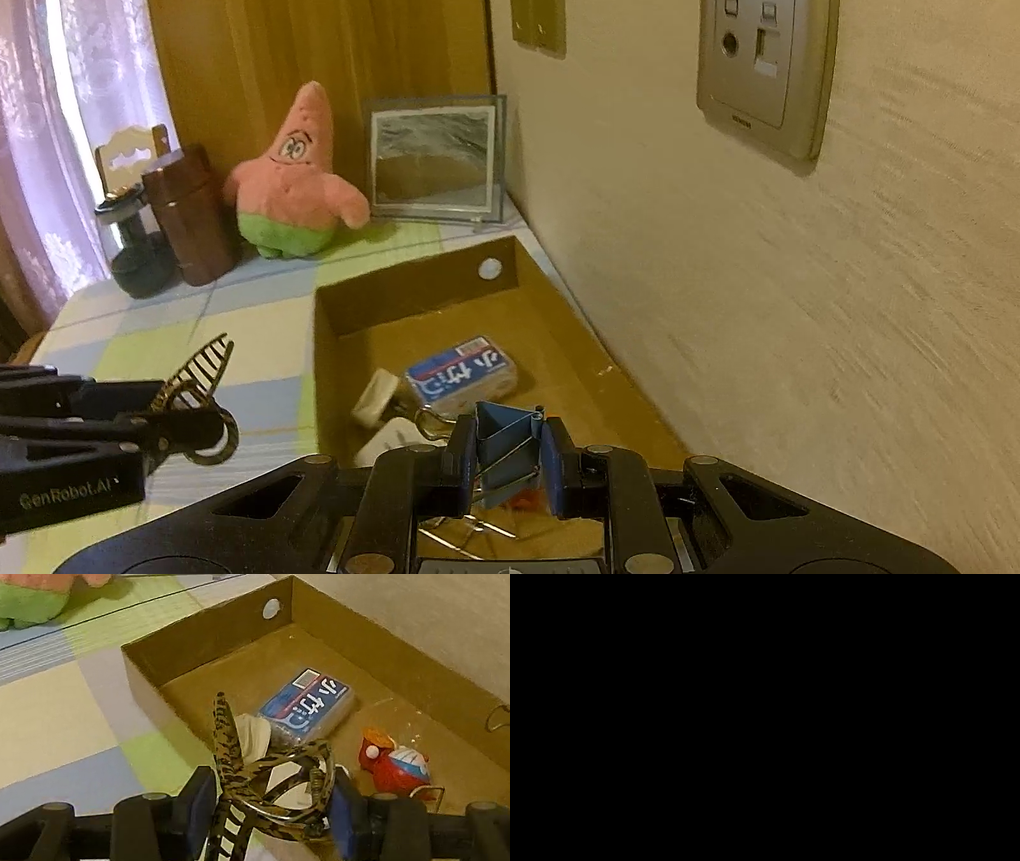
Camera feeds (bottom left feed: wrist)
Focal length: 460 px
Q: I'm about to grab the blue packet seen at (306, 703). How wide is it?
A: Looks like 5.7cm.
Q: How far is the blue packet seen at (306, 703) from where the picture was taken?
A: Looks like 38.9cm.
